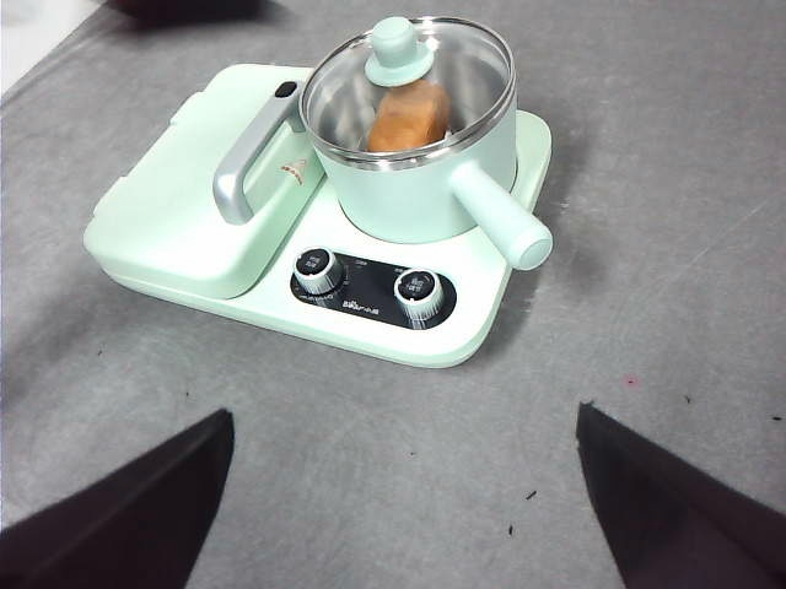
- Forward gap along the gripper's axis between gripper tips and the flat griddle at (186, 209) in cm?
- 34.8 cm
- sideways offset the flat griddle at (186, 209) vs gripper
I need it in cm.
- left: 17.9 cm
